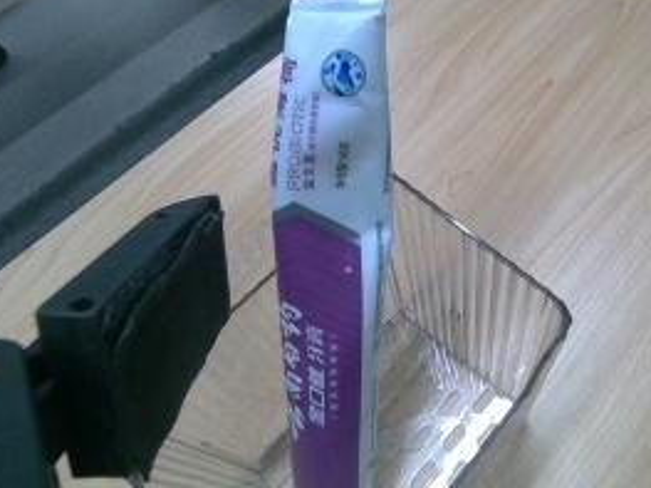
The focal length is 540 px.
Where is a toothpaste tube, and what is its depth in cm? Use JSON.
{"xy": [332, 172], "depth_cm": 15.7}
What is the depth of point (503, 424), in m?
0.15
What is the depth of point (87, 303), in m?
0.06
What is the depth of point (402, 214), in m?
0.19
